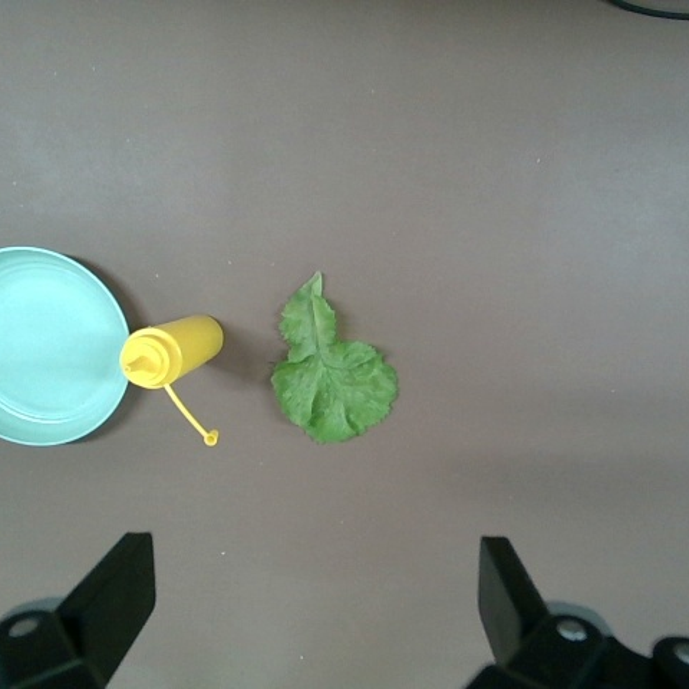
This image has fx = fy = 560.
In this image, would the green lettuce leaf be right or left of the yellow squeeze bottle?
Right.
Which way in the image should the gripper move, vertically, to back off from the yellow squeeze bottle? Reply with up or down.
Down.
